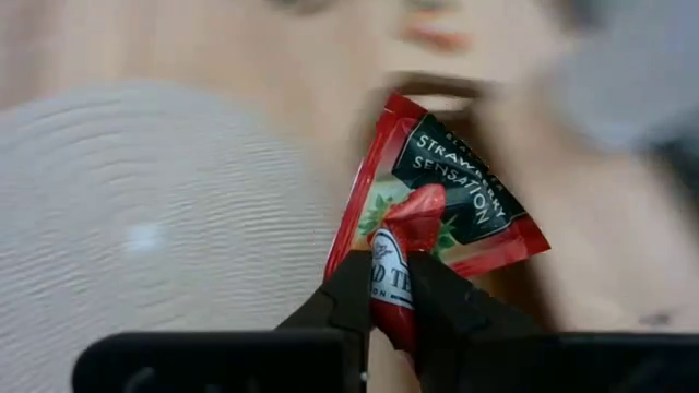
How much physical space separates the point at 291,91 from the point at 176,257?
0.440 ft

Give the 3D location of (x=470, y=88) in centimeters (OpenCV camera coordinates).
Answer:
(10.7, -9.7, 31.5)

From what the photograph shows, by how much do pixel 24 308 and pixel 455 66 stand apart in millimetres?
335

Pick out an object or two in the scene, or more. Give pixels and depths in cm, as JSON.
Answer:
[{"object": "red tea sachet", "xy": [438, 187], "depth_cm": 11.3}]

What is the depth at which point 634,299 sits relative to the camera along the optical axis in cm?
26.9

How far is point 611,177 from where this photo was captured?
0.328 metres

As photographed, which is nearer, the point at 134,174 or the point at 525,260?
the point at 134,174

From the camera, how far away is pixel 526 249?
0.114 m

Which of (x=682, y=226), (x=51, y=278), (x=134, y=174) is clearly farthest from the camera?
(x=682, y=226)

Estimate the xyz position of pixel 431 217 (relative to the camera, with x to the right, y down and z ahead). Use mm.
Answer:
(25, 6, 109)

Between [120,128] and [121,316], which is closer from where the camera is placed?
[121,316]

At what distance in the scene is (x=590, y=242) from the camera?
280 mm

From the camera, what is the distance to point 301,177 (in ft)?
0.700

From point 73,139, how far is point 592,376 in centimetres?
22.5

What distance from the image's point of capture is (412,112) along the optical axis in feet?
0.399

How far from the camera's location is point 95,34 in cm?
21.3

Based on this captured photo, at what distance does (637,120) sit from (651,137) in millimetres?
52

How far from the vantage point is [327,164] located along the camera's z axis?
0.749ft
